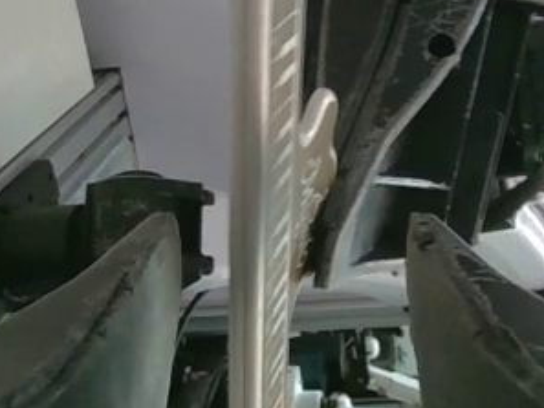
**How far does pixel 478,317 lie from the point of view of this shot? Reply in plain English.**
Pixel 478,317 is at a depth of 93 mm.

**How far does pixel 449,236 lie from the point of view of this shot? Reply in plain English.**
By my estimate, pixel 449,236 is 127 mm from the camera.

**Which one is closer to the lens, pixel 44,213 or pixel 213,59, in this image? Reply in plain English.**
Of pixel 44,213 and pixel 213,59, the one in front from the camera's view is pixel 44,213.

**Along the viewing direction, how far away is pixel 440,128? Reply in plain English.**
The z-distance from the camera to pixel 440,128 is 237 mm.

**Tell me how far into the scene pixel 334,313 sits, measured from the camera. Reply in plain English.**
The distance between the lens and pixel 334,313 is 892 mm.

**How far is pixel 59,211 from where the picture was taken? Reply in plain English.**
Relative to the camera, pixel 59,211 sits at a depth of 547 mm.

**how far is it pixel 213,59 to pixel 478,317
Reply in plain English.**
Pixel 213,59 and pixel 478,317 sit about 748 mm from each other.

